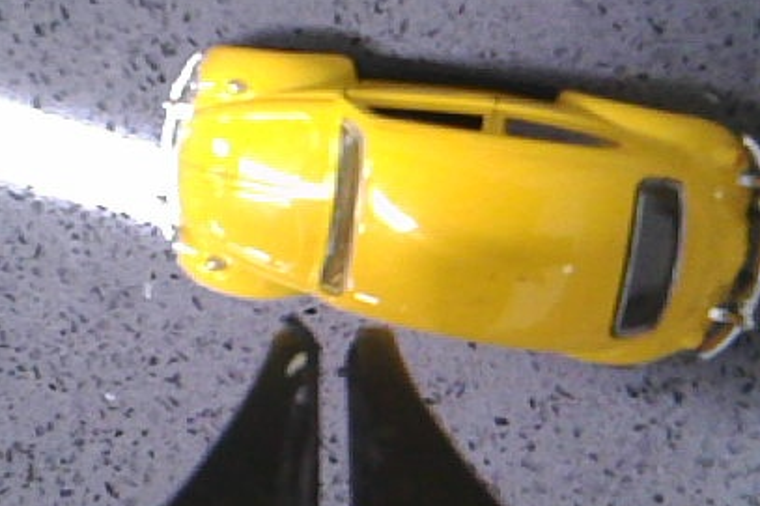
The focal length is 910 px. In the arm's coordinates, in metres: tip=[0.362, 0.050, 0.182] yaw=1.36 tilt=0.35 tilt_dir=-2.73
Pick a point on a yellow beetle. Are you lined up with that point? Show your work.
Yellow beetle: pixel (581, 224)
Going straight down, the gripper lands at: (367, 322)
Error right in the image ≈ 0.034 m
Error up in the image ≈ 0.017 m
Image right, in the arm's axes = (cos(yaw), sin(yaw)) = (cos(1.36), sin(1.36)) = (0.209, 0.978)
Image up, in the arm's axes = (-sin(yaw), cos(yaw)) = (-0.978, 0.209)
Move = error right · image right + error up · image up = 0.034 · (0.209, 0.978) + 0.017 · (-0.978, 0.209) = (-0.010, 0.037) m
Target = tip + move = (0.362, 0.050) + (-0.010, 0.037) = (0.352, 0.087) m
Distance to move = √((-0.010)² + 0.037²) = 0.038 m
Lined up (within 0.02 m)? 0.038 ≥ 0.02, so no
